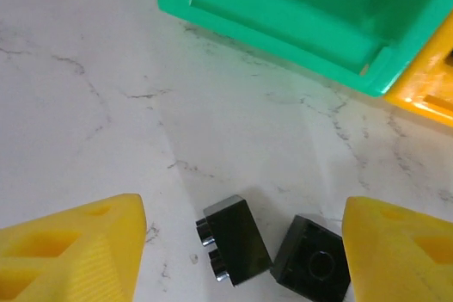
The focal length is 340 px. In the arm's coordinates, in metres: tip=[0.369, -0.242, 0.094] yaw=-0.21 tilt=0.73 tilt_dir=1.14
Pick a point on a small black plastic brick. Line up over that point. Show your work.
Small black plastic brick: at (309, 266)
Going straight down, the gripper lands at: (215, 195)
Error right in the picture: about 0.043 m
Error up in the picture: about -0.031 m
Picture right, in the arm's axes = (cos(yaw), sin(yaw)) = (cos(-0.21), sin(-0.21)) = (0.978, -0.208)
Picture up, in the arm's axes = (-sin(yaw), cos(yaw)) = (0.208, 0.978)
Move = error right * picture right + error up * picture up = 0.043 * (0.978, -0.208) + (-0.031) * (0.208, 0.978) = (0.036, -0.039) m
Target = tip + move = (0.369, -0.242) + (0.036, -0.039) = (0.405, -0.281) m
Distance to move = sqrt(0.036^2 + (-0.039)^2) = 0.053 m
Lined up before the move (within 0.02 m)? 0.053 >= 0.02, so no
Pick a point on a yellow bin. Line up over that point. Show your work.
Yellow bin: at (442, 88)
Going straight down, the gripper lands at: (215, 195)
Error right in the picture: about 0.103 m
Error up in the picture: about 0.052 m
Picture right, in the arm's axes = (cos(yaw), sin(yaw)) = (cos(-0.21), sin(-0.21)) = (0.978, -0.208)
Picture up, in the arm's axes = (-sin(yaw), cos(yaw)) = (0.208, 0.978)
Move = error right * picture right + error up * picture up = 0.103 * (0.978, -0.208) + 0.052 * (0.208, 0.978) = (0.112, 0.029) m
Target = tip + move = (0.369, -0.242) + (0.112, 0.029) = (0.481, -0.213) m
Distance to move = sqrt(0.112^2 + 0.029^2) = 0.116 m
Lined up before the move (within 0.02 m)? 0.116 >= 0.02, so no
